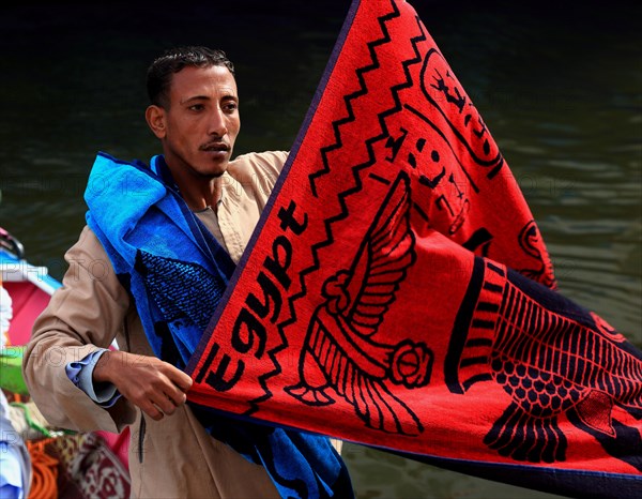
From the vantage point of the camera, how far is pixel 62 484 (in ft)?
13.8

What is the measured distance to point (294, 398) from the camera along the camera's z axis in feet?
7.22

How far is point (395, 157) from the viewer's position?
238 cm

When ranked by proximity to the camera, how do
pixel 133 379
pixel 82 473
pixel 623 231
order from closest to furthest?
pixel 133 379
pixel 82 473
pixel 623 231

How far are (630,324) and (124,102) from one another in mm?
5910

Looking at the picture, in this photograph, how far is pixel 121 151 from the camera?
28.8 feet

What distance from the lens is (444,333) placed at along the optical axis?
7.96 ft

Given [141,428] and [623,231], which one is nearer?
[141,428]

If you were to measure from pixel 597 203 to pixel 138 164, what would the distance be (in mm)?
5854

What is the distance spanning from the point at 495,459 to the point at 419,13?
11318mm

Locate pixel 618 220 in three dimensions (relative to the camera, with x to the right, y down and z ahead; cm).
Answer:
(221, -22, 736)

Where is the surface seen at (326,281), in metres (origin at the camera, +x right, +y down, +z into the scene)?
(0.01, 0.07, 2.31)

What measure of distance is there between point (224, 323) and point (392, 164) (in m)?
0.57

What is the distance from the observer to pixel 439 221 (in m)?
2.44

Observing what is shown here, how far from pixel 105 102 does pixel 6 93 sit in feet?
3.95

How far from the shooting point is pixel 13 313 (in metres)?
5.18

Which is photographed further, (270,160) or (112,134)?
(112,134)

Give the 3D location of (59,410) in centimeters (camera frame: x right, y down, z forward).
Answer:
(-55, 34, 208)

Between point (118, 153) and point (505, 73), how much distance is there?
4.32 meters

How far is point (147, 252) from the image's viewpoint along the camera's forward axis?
2189 mm

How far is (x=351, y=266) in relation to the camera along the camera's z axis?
2.32 metres

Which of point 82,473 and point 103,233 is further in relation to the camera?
point 82,473

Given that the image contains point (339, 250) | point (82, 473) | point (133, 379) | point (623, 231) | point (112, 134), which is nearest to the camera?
point (133, 379)
